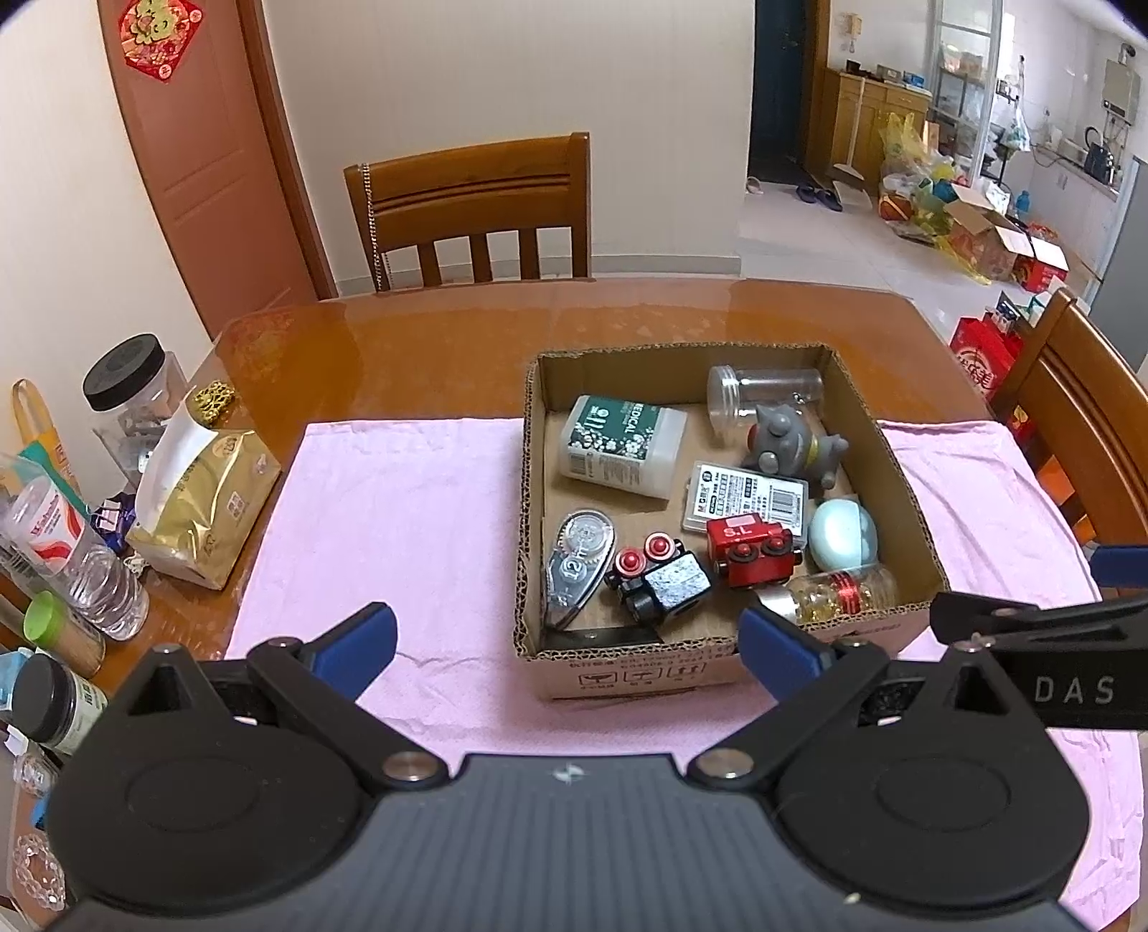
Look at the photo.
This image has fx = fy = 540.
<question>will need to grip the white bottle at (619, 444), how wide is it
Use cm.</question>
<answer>8.0 centimeters</answer>
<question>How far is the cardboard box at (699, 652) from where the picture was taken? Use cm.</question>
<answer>24.9 centimeters</answer>
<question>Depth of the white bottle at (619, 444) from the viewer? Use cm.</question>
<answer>35.7 centimeters</answer>
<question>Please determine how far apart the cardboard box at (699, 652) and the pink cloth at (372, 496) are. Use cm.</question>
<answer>28.8 centimeters</answer>
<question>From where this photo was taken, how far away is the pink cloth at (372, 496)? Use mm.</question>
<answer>415 millimeters</answer>
